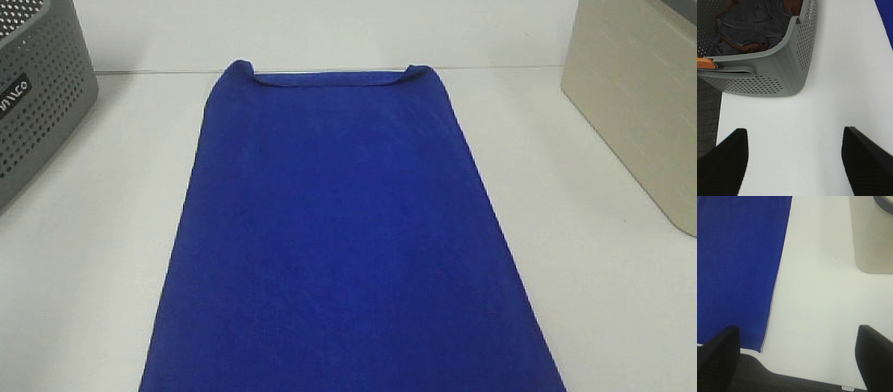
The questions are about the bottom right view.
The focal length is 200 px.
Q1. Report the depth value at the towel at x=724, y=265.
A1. Around 49.6 centimetres

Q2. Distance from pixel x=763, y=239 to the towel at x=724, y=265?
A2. Around 11.7 centimetres

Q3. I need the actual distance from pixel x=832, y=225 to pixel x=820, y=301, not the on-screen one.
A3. Around 21.6 centimetres

